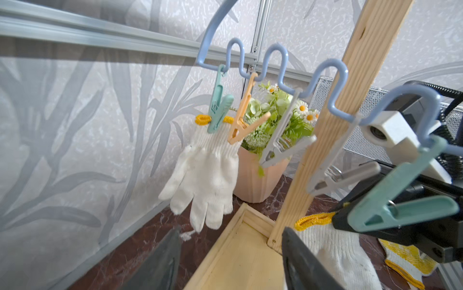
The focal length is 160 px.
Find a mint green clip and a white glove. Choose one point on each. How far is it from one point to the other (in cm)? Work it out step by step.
Mint green clip: at (373, 214), depth ≈ 17.3 cm
White glove: at (193, 181), depth ≈ 25.6 cm
Gap in the image plane ≈ 21.2 cm
Depth gap = 25.6 - 17.3 = 8.3 cm
Straight-line distance = sqrt(gap in the image plane^2 + depth gap^2) = sqrt(21.2^2 + 8.3^2) = 22.8 cm
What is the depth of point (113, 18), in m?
0.248
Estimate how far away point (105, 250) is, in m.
0.355
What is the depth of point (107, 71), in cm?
26.5
